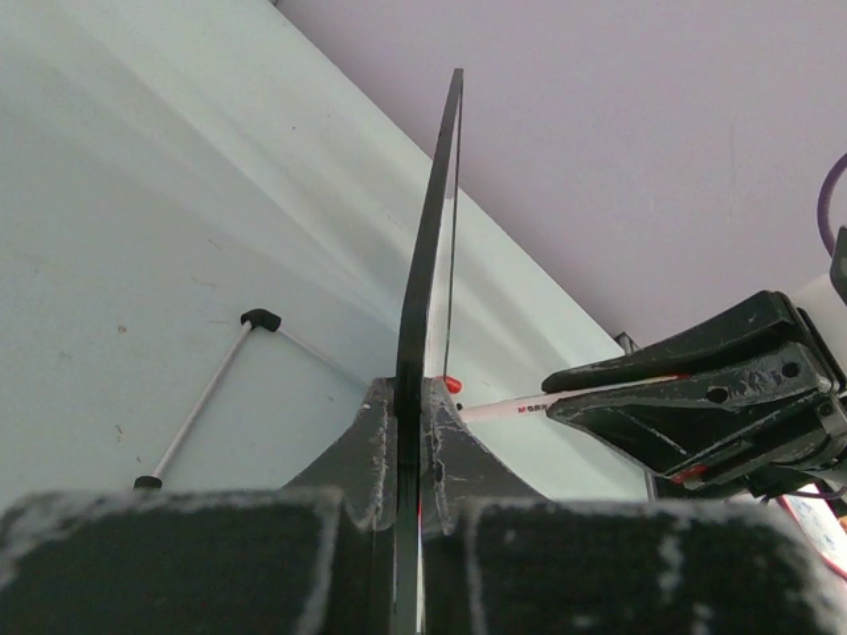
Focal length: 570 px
The thin white rod near [245, 330] lies to the gripper's left.
Along where the gripper points, the separation between its tips and the thin white rod near [245, 330] is 13.5 cm.
